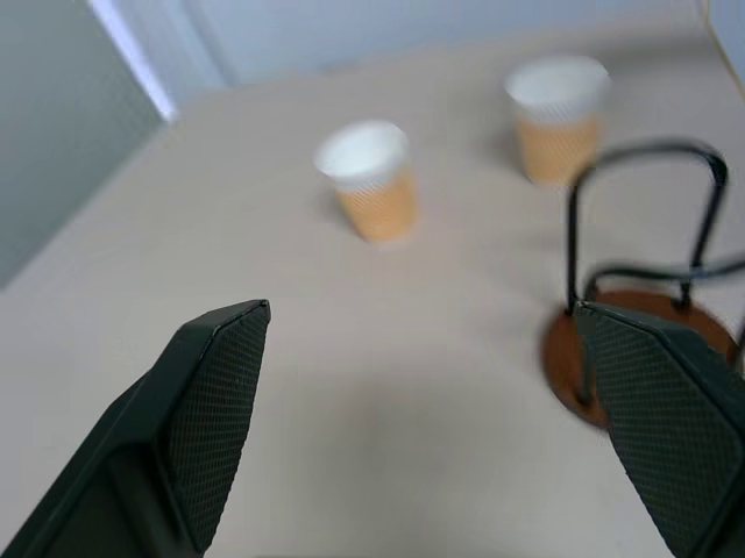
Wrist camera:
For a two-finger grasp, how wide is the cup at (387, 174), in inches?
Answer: About 2.6 inches.
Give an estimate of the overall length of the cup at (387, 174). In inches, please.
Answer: About 4.1 inches.
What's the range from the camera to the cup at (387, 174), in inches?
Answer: About 14.2 inches.
